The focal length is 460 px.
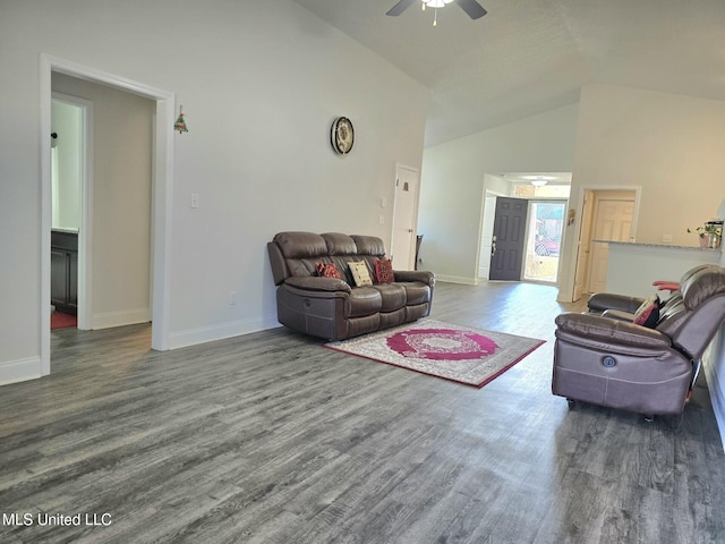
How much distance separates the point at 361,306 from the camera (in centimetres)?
425

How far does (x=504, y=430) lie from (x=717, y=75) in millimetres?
5784

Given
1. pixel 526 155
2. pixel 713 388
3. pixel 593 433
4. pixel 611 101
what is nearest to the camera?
pixel 593 433

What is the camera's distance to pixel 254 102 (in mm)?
4254

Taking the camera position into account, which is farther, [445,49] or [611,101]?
[611,101]

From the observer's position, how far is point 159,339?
3.75 m

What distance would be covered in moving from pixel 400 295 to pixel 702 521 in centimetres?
320

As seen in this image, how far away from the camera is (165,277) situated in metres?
3.72

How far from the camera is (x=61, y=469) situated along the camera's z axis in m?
1.97

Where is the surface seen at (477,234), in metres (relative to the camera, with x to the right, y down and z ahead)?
(2.35, -0.78, 9.43)

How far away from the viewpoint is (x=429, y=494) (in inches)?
76.6

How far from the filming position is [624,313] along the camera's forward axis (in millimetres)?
3775

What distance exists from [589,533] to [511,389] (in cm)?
155

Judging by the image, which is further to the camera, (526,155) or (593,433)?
(526,155)

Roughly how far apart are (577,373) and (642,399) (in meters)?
0.37

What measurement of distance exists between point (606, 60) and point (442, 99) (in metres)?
2.32

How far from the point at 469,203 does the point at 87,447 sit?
8.39 m

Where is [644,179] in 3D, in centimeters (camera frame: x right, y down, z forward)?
(449, -147, 736)

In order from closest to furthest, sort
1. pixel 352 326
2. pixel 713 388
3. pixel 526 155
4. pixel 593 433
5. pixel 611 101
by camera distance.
pixel 593 433 < pixel 713 388 < pixel 352 326 < pixel 611 101 < pixel 526 155

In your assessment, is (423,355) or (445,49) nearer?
(423,355)

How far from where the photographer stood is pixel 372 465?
2.16 m

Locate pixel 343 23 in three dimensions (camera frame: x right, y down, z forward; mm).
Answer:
(-201, -2680, 4973)

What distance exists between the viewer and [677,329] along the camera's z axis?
2.72 meters
